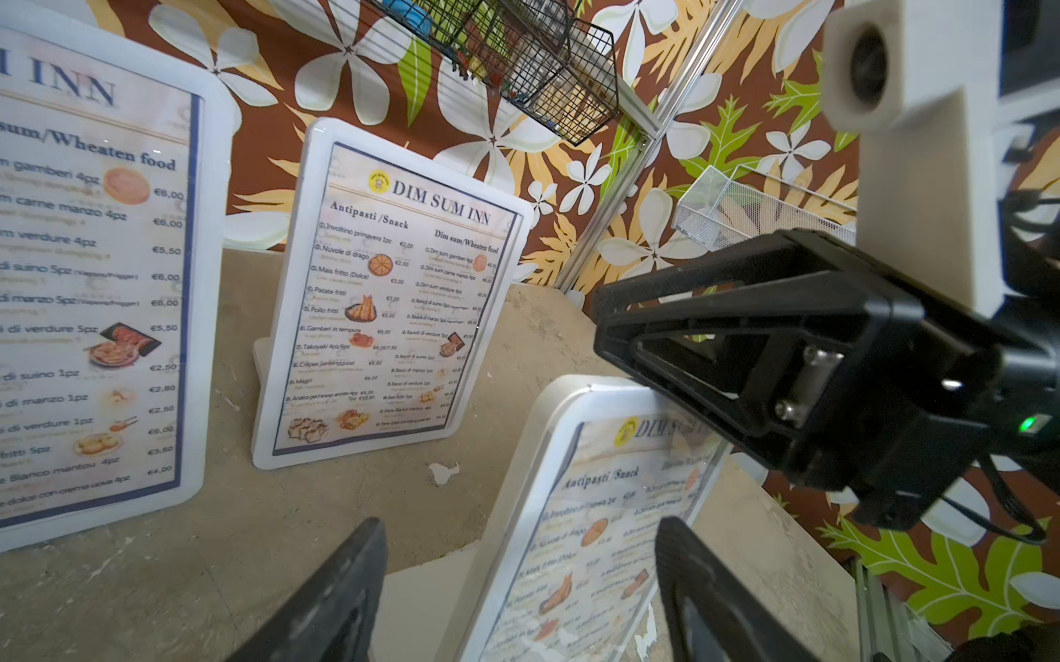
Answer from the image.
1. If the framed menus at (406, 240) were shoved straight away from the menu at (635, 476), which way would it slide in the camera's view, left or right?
Left
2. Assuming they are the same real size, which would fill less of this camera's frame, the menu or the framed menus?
The framed menus
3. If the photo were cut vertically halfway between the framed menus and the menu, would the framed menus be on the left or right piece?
Left
